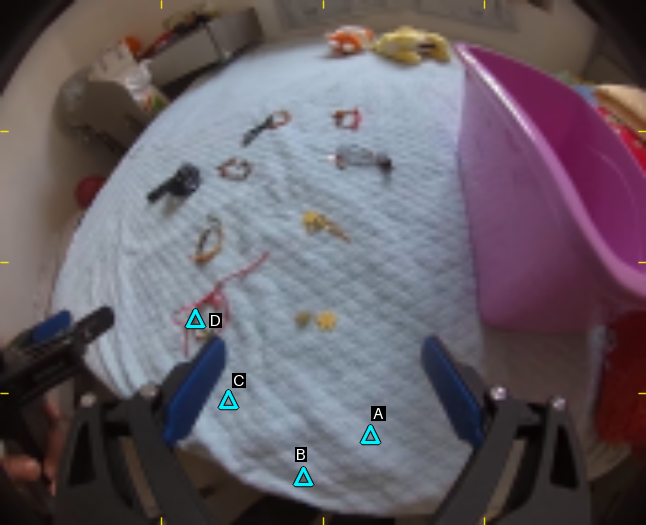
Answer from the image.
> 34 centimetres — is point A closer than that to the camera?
Yep.
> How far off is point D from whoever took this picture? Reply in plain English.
28.3 centimetres or so.
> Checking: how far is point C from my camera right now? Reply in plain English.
Around 23.4 centimetres.
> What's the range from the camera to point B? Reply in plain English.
It's about 19.1 centimetres away.
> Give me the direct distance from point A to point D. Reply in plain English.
Around 24.5 centimetres, point to point.
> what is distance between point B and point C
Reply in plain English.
About 11.6 centimetres.
